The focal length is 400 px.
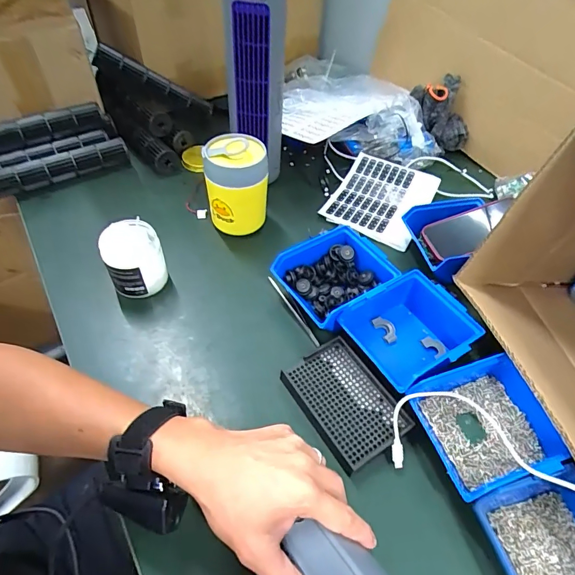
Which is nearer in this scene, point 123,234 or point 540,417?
point 540,417

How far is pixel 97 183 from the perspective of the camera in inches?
28.65

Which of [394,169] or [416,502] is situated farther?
[394,169]

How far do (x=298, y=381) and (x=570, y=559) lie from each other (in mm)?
307

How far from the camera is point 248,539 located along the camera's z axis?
0.984ft

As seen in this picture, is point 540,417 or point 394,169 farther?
point 394,169

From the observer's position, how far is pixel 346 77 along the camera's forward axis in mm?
965

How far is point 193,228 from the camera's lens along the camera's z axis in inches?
26.60

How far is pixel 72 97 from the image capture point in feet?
2.551

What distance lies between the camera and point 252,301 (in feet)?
1.858

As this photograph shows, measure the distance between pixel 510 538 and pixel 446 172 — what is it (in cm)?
61.1

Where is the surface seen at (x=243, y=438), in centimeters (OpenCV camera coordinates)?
(-3.7, 12.9, 34.4)

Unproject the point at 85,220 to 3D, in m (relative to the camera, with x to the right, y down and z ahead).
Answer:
(-0.339, -0.112, 0.676)

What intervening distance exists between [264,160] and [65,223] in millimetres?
356

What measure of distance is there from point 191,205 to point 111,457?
1.529ft

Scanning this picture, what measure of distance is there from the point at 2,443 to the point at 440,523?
0.416 m

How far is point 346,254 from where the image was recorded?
1.905 ft

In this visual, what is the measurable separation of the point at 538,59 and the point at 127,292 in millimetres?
916

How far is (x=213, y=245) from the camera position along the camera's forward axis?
2.119 ft

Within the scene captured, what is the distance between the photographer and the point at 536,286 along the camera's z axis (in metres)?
0.561

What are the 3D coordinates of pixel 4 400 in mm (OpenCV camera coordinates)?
(-236, 94, 337)

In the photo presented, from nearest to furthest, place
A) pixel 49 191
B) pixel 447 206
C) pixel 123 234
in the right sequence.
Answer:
pixel 123 234 → pixel 447 206 → pixel 49 191

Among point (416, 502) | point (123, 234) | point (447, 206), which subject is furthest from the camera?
point (447, 206)
